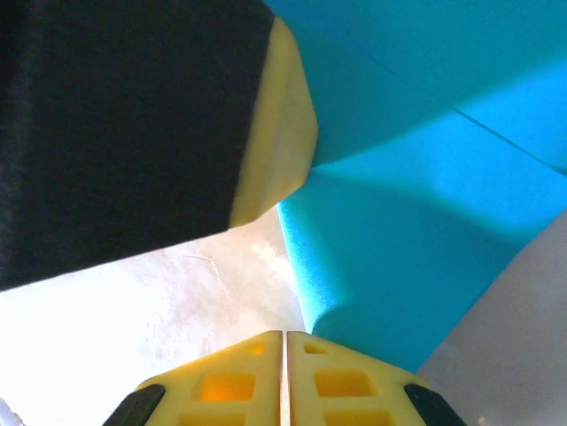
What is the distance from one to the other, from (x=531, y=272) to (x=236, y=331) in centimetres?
8.4

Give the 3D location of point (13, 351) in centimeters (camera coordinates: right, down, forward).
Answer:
(-14.8, 7.4, 18.9)

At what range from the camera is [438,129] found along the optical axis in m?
0.08

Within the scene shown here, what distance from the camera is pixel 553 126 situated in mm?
70

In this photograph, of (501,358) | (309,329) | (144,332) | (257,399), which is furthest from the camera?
(144,332)

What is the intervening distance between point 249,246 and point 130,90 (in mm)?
67

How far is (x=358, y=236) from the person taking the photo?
90mm

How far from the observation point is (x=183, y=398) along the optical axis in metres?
0.06

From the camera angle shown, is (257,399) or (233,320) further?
(233,320)

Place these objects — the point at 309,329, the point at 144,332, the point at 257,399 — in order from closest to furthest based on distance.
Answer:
the point at 257,399, the point at 309,329, the point at 144,332

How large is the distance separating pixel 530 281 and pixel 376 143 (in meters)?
0.05

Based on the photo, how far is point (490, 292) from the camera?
3.12 inches

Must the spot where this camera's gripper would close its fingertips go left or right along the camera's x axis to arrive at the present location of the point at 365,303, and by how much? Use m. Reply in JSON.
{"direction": "right", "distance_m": 0.021}

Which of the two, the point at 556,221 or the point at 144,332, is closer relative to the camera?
the point at 556,221

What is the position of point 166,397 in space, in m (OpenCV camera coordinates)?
(-0.020, 0.031, 0.060)

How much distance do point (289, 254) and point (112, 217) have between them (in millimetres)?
59

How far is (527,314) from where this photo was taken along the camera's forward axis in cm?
7.6

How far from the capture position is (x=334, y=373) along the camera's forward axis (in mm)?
70

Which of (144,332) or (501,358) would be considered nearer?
(501,358)

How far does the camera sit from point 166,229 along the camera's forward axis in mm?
55

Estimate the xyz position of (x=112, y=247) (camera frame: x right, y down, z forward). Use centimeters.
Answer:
(-2.5, 0.4, 5.1)

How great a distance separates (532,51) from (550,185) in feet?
0.09

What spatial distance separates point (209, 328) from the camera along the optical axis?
12.0 cm

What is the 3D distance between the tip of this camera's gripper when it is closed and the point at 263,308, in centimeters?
1.8

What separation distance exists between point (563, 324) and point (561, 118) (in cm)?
4.3

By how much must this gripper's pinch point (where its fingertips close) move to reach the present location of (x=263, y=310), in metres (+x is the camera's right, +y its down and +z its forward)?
(-0.007, -0.006, 0.015)

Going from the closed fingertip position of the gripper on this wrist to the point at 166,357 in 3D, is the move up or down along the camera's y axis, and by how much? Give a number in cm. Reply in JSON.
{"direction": "down", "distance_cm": 1.8}
